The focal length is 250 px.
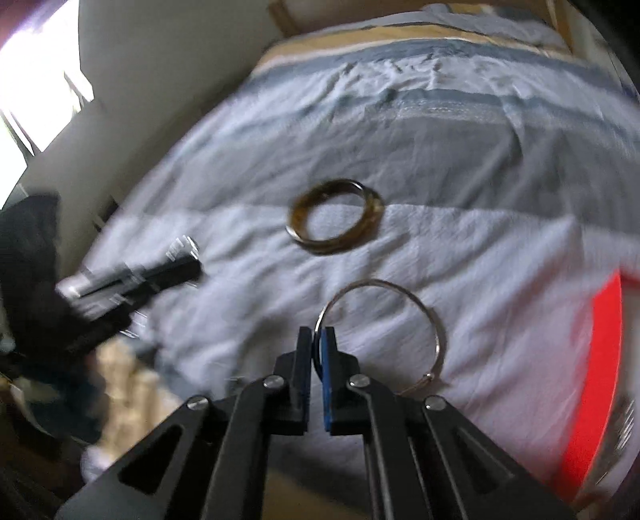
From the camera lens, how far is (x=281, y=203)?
0.236m

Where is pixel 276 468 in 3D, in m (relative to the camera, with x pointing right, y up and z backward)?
(-0.024, -0.118, -0.109)

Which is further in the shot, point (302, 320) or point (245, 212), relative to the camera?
point (245, 212)

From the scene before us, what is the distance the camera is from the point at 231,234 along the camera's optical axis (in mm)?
242

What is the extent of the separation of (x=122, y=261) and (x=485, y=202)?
0.540 meters

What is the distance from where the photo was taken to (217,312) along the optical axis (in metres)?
0.193

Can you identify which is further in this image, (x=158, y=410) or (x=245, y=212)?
(x=245, y=212)

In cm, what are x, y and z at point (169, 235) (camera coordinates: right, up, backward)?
(-21.7, 5.0, -31.3)

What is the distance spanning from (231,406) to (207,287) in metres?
0.167

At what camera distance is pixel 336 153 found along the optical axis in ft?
0.808

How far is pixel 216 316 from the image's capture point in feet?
0.629

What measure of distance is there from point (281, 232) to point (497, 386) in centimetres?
19.7

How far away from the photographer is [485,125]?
0.188 meters

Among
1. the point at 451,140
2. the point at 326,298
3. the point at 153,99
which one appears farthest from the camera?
the point at 153,99

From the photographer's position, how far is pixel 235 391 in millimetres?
147

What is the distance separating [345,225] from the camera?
0.613 ft

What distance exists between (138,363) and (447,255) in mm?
307
